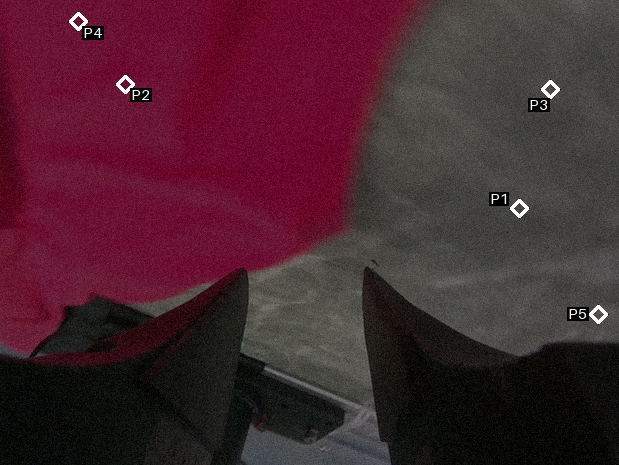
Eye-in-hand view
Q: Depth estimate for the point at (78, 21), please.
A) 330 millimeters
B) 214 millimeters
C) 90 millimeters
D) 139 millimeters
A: D
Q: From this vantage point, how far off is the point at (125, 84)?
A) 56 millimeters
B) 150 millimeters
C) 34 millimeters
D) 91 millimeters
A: B
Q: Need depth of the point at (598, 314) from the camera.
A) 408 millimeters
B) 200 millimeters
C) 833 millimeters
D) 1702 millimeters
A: B
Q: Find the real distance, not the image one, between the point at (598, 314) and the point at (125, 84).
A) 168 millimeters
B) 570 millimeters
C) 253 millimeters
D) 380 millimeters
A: C
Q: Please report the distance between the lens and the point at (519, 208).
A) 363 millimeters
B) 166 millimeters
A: B
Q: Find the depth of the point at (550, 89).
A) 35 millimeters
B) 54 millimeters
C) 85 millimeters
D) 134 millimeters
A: D
